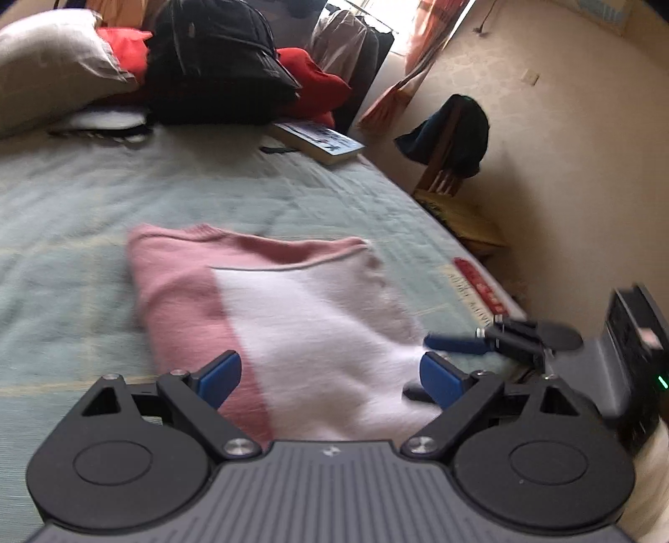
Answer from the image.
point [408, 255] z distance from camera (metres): 0.526
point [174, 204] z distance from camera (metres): 0.342
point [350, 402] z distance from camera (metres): 0.211
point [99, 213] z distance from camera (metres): 0.272
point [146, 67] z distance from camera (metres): 0.442
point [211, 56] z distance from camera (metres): 0.446
